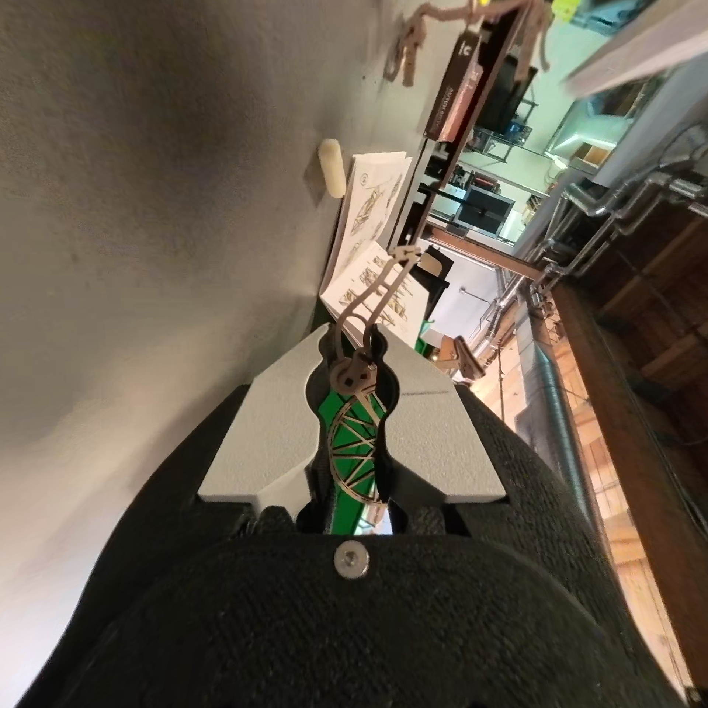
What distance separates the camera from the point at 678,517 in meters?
1.969

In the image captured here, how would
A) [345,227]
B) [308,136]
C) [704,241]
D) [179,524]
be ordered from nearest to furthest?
[179,524]
[308,136]
[345,227]
[704,241]

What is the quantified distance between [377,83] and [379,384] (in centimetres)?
15.3

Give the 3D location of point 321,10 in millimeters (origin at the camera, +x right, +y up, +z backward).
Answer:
(-9, 98, -85)

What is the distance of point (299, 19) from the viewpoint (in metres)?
0.078

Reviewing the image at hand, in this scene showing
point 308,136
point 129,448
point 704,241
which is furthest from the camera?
point 704,241

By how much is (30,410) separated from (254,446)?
42mm

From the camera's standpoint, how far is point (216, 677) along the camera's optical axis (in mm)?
39

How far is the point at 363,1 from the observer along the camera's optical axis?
0.104 m

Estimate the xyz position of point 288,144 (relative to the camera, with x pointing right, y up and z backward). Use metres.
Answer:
(-0.022, 0.069, -0.097)

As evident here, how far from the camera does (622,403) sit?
2708 mm

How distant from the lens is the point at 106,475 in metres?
0.082

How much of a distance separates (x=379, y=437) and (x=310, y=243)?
0.115 m

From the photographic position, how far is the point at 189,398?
0.107 metres

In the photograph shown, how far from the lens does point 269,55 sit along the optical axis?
7.4cm

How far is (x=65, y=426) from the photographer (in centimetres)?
6.4

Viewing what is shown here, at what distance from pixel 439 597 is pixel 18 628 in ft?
0.353

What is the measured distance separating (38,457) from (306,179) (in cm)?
11.9

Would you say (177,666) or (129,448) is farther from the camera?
(129,448)

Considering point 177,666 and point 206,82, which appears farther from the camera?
point 206,82

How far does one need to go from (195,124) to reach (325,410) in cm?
26.7

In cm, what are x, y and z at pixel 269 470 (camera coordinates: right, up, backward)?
(-2.0, -2.7, -6.9)

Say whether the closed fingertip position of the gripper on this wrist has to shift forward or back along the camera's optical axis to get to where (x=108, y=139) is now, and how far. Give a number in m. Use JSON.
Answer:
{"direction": "back", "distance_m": 0.105}

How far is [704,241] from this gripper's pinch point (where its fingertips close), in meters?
4.666

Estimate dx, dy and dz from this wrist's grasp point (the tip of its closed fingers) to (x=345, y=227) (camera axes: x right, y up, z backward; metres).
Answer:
(-0.005, 0.064, -0.029)

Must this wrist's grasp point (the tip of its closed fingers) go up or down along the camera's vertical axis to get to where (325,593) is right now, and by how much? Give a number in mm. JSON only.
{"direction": "down", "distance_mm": 51}

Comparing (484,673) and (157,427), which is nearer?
(484,673)
